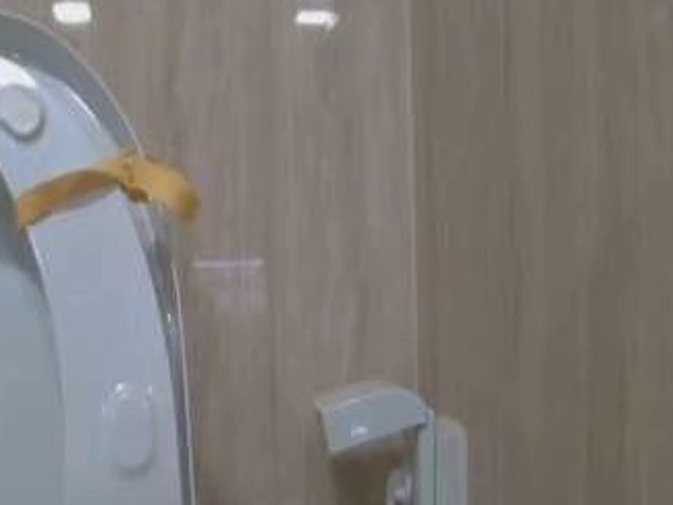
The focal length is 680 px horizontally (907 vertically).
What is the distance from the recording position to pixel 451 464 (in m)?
0.720

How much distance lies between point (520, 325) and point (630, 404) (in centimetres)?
16.6

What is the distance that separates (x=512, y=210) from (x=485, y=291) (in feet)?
0.278

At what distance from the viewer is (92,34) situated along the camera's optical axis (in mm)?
804

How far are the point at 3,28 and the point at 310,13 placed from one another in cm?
38.9

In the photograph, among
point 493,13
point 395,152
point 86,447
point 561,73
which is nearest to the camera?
point 86,447

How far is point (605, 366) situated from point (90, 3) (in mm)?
643

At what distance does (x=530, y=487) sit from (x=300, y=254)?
325 millimetres

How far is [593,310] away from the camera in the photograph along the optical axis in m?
0.531

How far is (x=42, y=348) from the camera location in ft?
1.650

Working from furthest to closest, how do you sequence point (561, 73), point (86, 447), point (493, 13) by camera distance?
1. point (493, 13)
2. point (561, 73)
3. point (86, 447)

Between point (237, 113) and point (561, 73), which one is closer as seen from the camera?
point (561, 73)

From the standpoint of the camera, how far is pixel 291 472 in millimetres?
771

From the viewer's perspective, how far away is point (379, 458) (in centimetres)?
78.6

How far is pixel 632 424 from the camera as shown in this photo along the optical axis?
1.596ft

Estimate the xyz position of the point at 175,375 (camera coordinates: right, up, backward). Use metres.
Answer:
(-0.113, -0.064, -0.459)

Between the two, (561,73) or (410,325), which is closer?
(561,73)

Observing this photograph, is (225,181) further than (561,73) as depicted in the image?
Yes

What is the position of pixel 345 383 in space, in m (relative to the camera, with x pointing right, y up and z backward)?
(0.009, -0.116, -0.794)

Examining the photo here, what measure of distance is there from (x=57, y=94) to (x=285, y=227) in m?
0.342

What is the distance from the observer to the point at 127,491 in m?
0.424

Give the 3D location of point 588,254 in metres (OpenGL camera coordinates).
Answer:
(0.189, -0.003, -0.537)

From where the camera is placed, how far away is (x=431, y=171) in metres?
0.840
